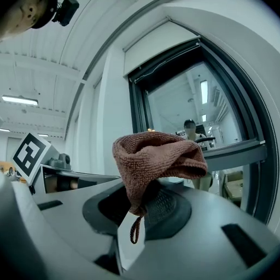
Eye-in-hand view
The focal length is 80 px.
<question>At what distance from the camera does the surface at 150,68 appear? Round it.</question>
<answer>58 centimeters.</answer>
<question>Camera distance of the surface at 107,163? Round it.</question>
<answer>38 centimeters.</answer>
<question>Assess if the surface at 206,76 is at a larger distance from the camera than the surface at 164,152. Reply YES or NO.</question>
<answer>YES.</answer>
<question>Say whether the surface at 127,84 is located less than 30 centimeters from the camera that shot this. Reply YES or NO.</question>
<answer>NO.</answer>
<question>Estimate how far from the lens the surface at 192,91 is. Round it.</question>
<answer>199 centimeters.</answer>
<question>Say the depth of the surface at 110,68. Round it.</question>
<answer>54 centimeters.</answer>
